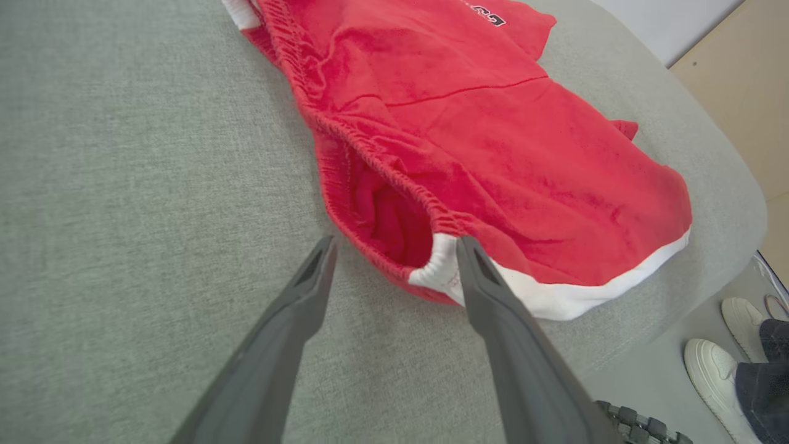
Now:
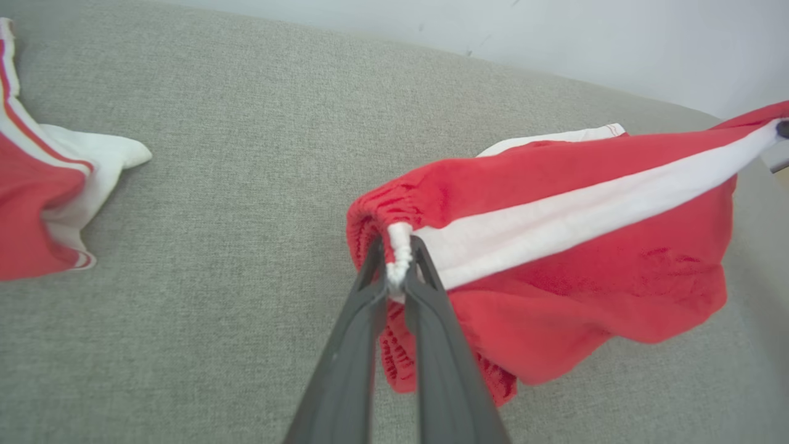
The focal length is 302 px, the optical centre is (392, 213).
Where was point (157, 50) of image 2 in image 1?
out of view
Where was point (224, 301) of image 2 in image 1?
[62, 48]
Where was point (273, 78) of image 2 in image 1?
out of view
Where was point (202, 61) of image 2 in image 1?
out of view
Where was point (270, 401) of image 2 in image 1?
[109, 108]
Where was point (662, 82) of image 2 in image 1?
out of view
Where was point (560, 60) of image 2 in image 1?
out of view
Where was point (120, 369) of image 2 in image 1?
out of view
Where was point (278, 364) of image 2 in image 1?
[116, 84]
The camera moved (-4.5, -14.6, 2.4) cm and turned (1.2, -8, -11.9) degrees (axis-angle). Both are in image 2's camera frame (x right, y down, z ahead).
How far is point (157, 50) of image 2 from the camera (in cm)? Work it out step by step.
Match in image 1: out of view, so can't triangulate
Estimated depth ≈ 19.2 cm
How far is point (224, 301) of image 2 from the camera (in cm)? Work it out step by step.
Match in image 1: (62, 48)
Lens distortion: too large to triangulate
Estimated depth ≈ 13.3 cm
